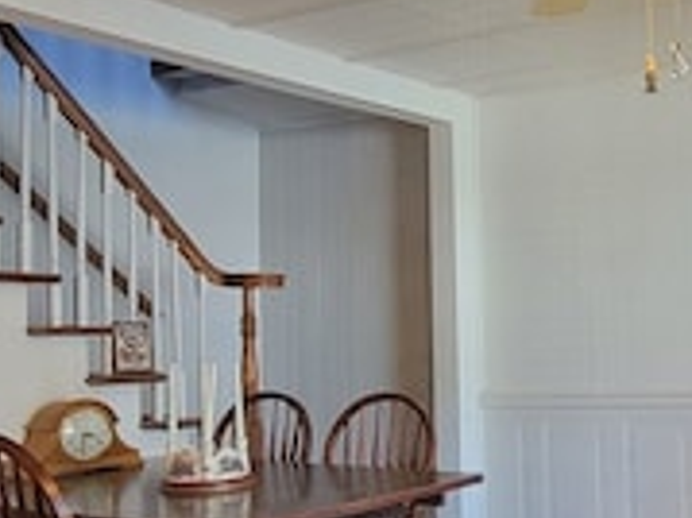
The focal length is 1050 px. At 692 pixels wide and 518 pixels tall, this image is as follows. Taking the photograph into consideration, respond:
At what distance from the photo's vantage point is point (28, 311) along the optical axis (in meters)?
3.95

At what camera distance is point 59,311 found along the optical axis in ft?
13.2

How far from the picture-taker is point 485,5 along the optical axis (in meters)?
3.45

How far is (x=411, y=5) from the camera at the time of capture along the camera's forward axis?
11.5 feet

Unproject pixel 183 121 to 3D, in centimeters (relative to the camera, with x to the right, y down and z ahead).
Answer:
(-69, -63, 538)

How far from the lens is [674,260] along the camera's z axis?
4046mm

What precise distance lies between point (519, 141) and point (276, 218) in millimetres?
1449

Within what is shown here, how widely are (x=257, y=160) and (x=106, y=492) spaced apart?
8.41 ft

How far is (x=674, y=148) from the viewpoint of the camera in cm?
407

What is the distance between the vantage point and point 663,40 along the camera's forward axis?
12.1 ft

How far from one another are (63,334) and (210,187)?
162 cm

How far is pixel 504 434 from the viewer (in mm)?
4605

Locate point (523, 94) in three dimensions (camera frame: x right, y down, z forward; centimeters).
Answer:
(78, -71, 455)

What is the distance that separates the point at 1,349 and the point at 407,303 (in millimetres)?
1814

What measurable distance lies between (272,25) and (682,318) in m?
1.86

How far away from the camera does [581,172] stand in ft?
14.3

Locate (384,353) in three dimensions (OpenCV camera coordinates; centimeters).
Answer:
(21, 45, 509)

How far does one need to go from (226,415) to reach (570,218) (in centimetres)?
158
